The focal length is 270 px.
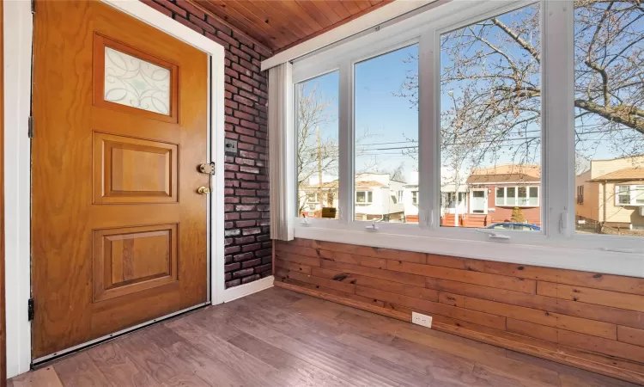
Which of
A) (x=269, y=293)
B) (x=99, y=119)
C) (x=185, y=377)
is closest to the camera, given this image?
(x=185, y=377)

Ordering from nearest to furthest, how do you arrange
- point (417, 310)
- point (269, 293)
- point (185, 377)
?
point (185, 377)
point (417, 310)
point (269, 293)

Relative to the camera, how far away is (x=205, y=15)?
7.18 ft

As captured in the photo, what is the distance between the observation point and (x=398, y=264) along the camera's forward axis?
202 cm

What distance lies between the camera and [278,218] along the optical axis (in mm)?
2564

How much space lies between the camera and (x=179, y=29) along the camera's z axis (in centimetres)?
199

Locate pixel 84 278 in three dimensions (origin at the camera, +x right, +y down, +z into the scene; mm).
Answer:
(-1376, 490, 1576)

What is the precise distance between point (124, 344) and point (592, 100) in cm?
299

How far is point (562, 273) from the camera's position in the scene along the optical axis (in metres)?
1.50

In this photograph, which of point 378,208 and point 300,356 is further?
point 378,208

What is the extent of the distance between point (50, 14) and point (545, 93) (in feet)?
9.10

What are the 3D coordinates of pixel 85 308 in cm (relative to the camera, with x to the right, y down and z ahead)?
(-138, 67, 158)

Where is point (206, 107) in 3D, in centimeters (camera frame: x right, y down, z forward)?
(-92, -69, 217)

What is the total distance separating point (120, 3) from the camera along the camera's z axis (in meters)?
1.70

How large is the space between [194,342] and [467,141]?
2142 mm

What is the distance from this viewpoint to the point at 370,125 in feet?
7.27

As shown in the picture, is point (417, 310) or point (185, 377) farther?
point (417, 310)

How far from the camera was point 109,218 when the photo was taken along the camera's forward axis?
5.48 ft

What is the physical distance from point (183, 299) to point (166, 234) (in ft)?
1.69

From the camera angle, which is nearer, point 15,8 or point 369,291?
point 15,8

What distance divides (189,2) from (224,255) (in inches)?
78.7

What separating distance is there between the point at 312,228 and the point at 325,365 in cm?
117

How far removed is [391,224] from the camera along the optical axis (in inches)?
81.2
